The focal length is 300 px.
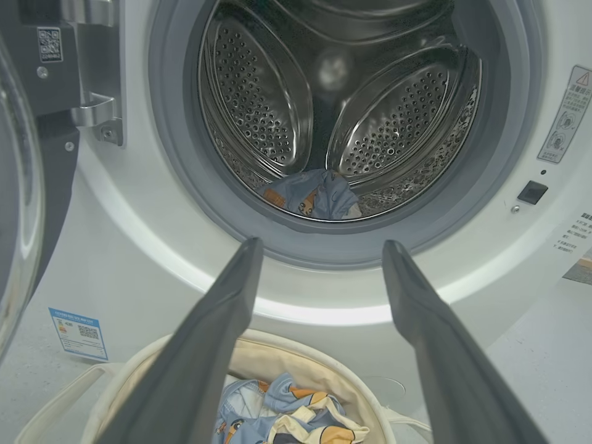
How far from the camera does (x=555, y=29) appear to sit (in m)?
0.19

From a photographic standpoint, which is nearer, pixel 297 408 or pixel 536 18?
pixel 536 18

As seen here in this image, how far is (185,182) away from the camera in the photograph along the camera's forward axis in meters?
0.31

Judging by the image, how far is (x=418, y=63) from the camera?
0.56 metres

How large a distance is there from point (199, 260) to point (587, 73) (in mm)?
420

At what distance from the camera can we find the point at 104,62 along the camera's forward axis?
0.25 m

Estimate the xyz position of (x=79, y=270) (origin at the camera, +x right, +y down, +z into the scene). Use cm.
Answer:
(-25.9, 5.8, 38.5)

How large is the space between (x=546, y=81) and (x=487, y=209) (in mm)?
127

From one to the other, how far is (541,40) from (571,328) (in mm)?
1020

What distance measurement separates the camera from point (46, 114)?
0.22 m

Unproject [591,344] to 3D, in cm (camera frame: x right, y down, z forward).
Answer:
(87.5, 36.8, 79.4)

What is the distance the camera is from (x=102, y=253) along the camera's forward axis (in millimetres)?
362

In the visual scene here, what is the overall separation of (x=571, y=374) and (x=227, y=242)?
37.21 inches

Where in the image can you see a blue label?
[79, 333]

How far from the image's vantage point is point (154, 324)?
44.0 cm

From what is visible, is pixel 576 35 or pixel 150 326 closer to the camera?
pixel 576 35

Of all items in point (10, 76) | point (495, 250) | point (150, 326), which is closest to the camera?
point (10, 76)

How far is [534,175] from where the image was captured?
0.27 metres
